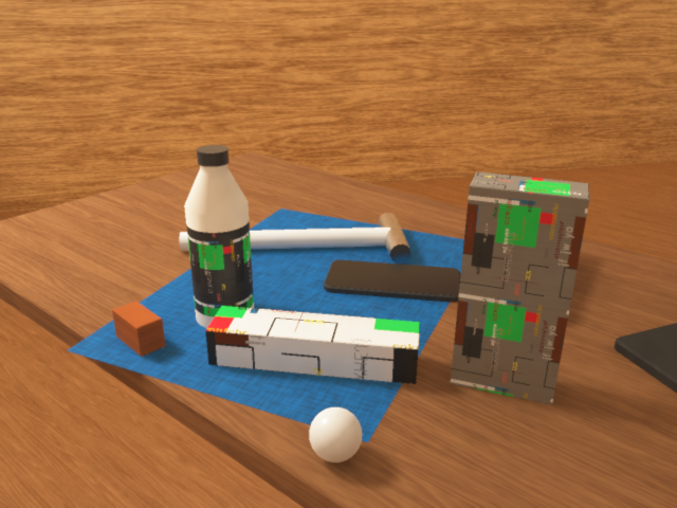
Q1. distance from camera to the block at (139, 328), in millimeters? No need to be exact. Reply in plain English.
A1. The estimated depth of the block at (139, 328) from the camera is 590 mm.

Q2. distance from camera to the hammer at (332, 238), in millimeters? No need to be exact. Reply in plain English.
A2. The estimated depth of the hammer at (332, 238) from the camera is 821 mm.

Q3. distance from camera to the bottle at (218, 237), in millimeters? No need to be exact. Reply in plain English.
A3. The estimated depth of the bottle at (218, 237) from the camera is 605 mm.

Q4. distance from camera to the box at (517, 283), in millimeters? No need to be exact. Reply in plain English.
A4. The estimated depth of the box at (517, 283) from the camera is 507 mm.

